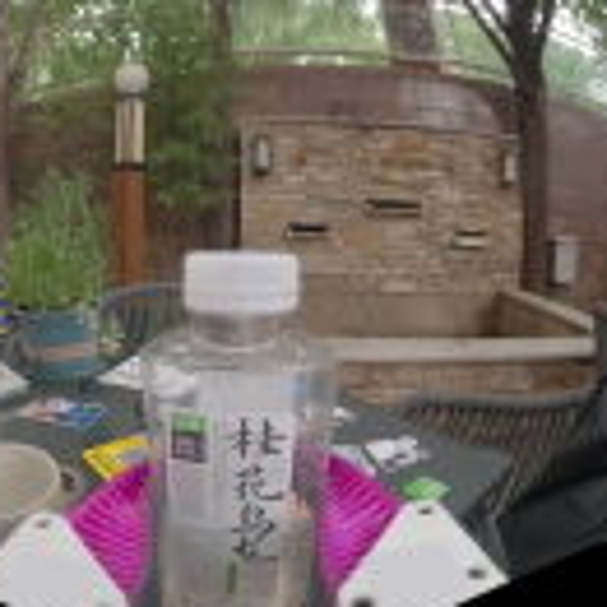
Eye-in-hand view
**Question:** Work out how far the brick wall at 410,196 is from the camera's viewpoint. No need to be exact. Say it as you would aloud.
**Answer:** three hundred twenty-nine centimetres

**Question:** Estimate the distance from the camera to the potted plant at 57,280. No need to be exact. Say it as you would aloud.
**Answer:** fifty-six centimetres

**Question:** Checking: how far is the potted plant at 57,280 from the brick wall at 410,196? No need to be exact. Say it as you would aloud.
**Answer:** three hundred fifteen centimetres

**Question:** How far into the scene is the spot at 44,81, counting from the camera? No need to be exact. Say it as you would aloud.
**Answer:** two hundred forty-eight centimetres

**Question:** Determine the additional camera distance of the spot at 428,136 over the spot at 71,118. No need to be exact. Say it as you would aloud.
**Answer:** fifty-eight centimetres

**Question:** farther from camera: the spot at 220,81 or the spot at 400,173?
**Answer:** the spot at 400,173

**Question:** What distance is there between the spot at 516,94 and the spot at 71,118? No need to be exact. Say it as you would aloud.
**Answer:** three hundred ninety-nine centimetres

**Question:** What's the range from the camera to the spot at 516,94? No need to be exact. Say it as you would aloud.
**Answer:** three hundred six centimetres

